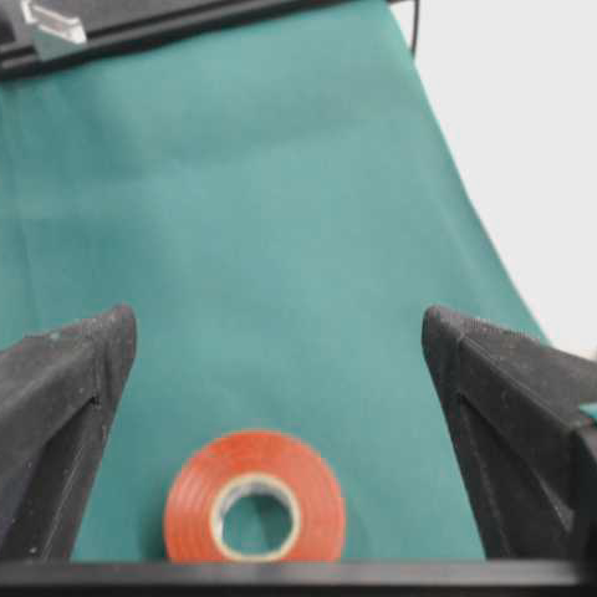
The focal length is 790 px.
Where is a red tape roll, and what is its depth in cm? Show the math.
Location: (244, 463)
Edge pixels: (169, 496), (341, 496)
Size in the image = 341 - 169 = 172 px
Physical size ≈ 7.3 cm
Depth = focal length * physical size / size in the image = 790 * 7.3 / 172 = 33.5 cm
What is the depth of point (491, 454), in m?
0.135
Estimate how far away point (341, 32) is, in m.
0.488
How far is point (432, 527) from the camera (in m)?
0.347
